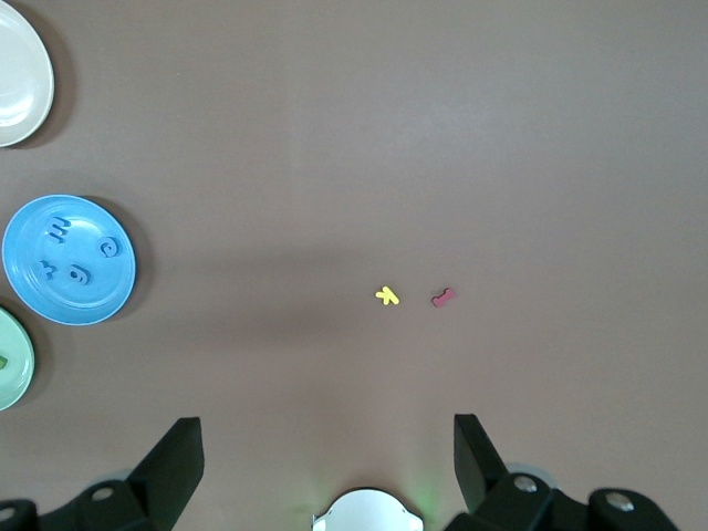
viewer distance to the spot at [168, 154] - 0.621 metres
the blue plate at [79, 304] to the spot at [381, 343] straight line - 0.475 metres
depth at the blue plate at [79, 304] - 0.661 metres
